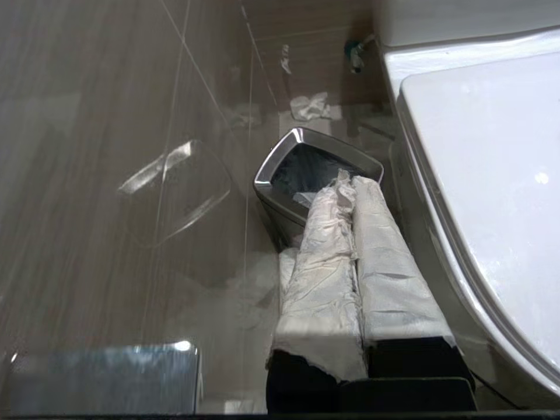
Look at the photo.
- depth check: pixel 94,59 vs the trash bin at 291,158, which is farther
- the trash bin at 291,158
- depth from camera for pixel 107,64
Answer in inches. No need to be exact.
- approx. 13 in
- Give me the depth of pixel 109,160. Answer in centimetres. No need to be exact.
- approx. 33 cm
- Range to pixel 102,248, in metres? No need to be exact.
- approx. 0.31 m
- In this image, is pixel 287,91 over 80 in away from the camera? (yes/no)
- no
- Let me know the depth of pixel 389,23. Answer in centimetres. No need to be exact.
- approx. 58 cm
